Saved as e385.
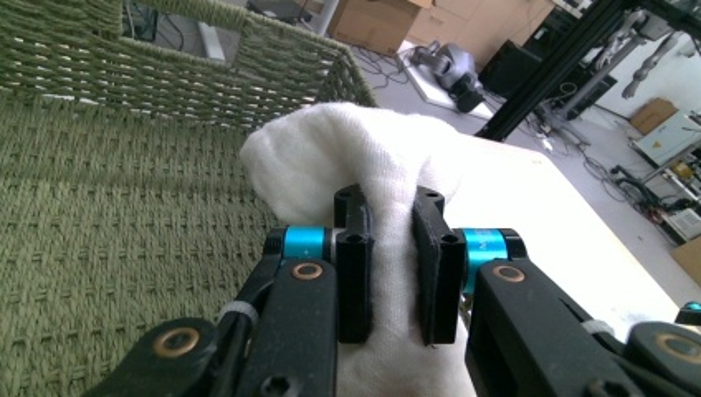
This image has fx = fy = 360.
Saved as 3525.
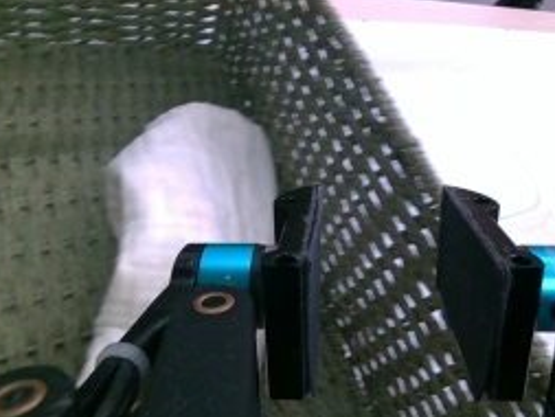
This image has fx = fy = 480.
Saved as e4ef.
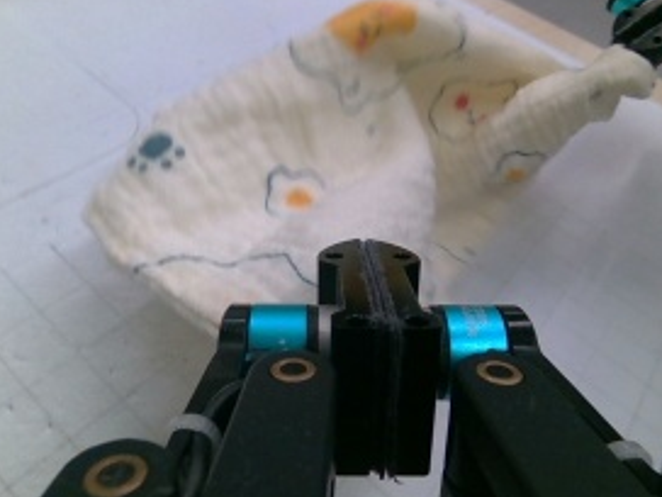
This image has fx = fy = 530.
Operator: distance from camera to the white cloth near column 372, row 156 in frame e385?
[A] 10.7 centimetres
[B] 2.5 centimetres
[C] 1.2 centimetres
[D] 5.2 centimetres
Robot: [A] 10.7 centimetres
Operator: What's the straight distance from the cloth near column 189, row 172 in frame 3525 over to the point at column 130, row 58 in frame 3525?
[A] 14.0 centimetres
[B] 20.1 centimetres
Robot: [A] 14.0 centimetres
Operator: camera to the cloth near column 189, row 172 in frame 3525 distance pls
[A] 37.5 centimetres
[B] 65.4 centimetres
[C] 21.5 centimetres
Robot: [C] 21.5 centimetres
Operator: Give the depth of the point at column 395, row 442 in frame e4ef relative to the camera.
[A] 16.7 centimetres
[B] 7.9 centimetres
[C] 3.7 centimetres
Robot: [B] 7.9 centimetres
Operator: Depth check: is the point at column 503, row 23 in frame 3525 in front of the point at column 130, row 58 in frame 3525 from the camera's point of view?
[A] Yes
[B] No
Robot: [B] No
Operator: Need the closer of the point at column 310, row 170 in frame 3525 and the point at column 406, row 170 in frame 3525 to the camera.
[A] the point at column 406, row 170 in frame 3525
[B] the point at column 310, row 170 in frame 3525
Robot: [A] the point at column 406, row 170 in frame 3525
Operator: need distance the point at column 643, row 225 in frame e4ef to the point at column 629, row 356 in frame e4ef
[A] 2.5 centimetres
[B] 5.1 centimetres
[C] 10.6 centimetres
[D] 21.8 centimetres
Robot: [C] 10.6 centimetres
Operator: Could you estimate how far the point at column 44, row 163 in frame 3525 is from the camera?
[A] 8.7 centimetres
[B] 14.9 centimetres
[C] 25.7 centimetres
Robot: [C] 25.7 centimetres
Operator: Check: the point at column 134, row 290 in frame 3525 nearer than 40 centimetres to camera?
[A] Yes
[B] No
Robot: [A] Yes
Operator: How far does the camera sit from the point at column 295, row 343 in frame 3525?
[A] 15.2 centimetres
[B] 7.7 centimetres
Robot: [B] 7.7 centimetres
